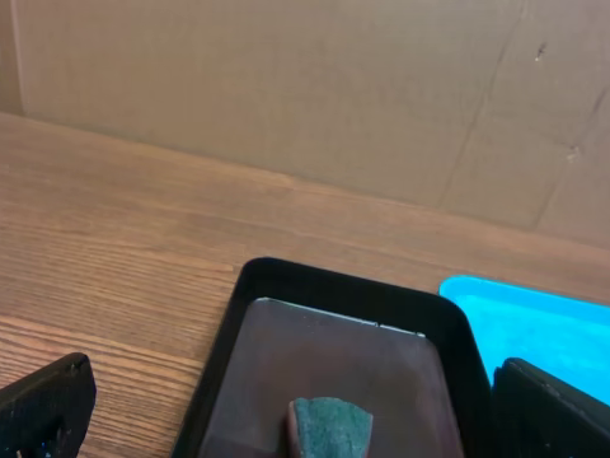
Depth to the spot at (217, 382), please. I need it in centimetres. Digits only.
Answer:
28
Guess how far the spot at (512, 101) is from the lens. I need it in centimetres. Digits only.
Answer:
55
What depth does the camera see the spot at (558, 225) at? I need it in centimetres. Digits only.
Answer:
63
From where this photo was taken, how far away is the spot at (451, 239)? I need it in centimetres. Digits only.
Answer:
55
The spot at (123, 152) — depth? I need it in centimetres. Digits only.
Answer:
59
Camera distance of the spot at (339, 202)? I need it in centimetres. Digits only.
Answer:
58
What's the depth to the spot at (183, 102)? I need it in centimetres. Digits only.
Answer:
59
